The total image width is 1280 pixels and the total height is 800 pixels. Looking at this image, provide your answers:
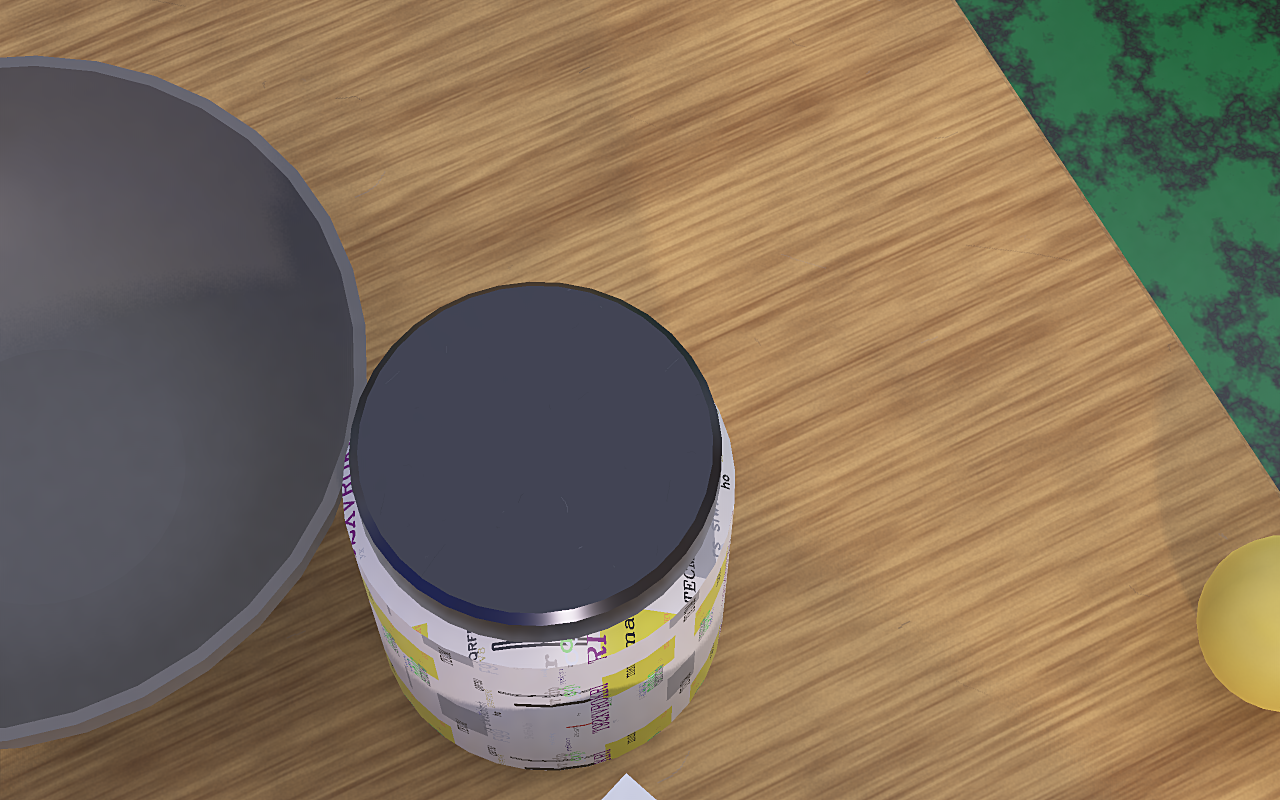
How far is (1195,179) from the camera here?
4.518 feet

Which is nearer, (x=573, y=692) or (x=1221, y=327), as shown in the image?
(x=573, y=692)

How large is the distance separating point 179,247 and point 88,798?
14.3 cm

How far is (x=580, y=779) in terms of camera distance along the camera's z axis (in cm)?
57.7

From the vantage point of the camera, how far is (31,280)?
622 millimetres

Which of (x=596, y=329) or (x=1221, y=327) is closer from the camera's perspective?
(x=596, y=329)

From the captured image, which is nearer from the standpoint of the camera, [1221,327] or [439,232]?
[439,232]

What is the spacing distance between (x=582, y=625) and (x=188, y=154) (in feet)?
0.614

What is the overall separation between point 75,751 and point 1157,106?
967 mm

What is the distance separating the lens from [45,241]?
62.0 centimetres

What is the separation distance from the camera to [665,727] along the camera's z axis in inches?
22.68

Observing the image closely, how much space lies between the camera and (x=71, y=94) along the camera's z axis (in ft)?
1.950

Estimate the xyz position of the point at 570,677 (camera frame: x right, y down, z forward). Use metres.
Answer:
(-0.015, 0.060, 0.505)

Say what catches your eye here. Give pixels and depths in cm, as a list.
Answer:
- jar [542, 522]: 49.0 cm

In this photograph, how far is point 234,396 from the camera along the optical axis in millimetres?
610

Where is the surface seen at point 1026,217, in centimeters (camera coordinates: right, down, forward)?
(10.5, -5.0, 64.1)

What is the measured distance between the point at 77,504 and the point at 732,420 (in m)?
0.170

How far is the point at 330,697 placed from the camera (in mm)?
586
